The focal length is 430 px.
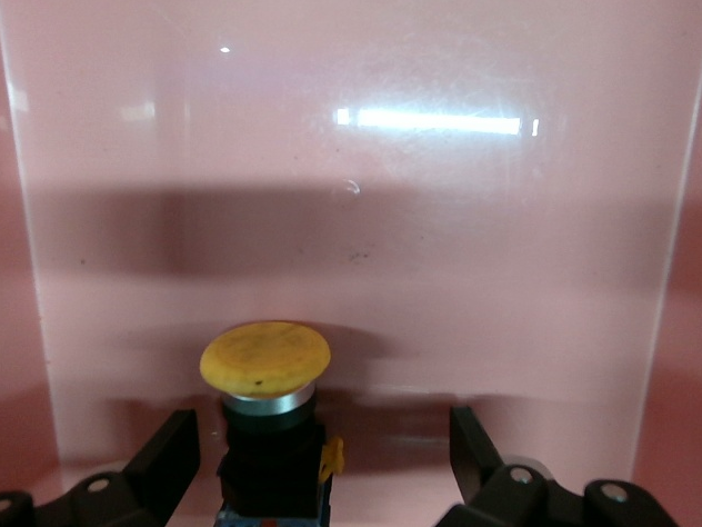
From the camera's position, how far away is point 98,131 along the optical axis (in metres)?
0.133

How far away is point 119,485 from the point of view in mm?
106

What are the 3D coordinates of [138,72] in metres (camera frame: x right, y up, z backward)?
(-0.064, 0.057, -0.128)

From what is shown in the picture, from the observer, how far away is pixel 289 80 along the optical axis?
0.127 metres

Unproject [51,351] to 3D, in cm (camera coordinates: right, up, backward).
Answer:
(-10.5, -3.1, -15.0)

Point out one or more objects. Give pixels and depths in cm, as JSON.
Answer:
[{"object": "button", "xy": [267, 366], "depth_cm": 13.1}]

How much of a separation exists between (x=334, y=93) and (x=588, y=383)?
12.6 centimetres

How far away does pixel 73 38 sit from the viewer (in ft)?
0.417

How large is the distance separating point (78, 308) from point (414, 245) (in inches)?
4.54

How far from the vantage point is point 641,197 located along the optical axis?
0.130m

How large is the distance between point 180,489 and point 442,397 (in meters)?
0.090

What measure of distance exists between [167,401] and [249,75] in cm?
11.4

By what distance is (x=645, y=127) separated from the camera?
0.413 feet

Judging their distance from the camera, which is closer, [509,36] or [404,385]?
[509,36]

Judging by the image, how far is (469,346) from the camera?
14.3 centimetres

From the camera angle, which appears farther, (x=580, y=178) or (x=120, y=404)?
(x=120, y=404)

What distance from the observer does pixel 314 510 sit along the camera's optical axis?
135 millimetres

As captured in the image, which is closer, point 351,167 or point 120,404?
point 351,167
